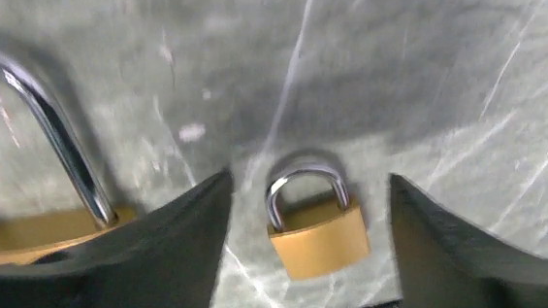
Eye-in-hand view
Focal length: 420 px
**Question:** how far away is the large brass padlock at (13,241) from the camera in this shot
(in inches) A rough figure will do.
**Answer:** 5 in

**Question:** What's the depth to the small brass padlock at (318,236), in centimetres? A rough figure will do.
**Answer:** 16 cm

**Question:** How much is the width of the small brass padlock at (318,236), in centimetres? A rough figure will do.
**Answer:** 4 cm

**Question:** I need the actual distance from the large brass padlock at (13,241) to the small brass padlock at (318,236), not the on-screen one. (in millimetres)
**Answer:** 102 mm

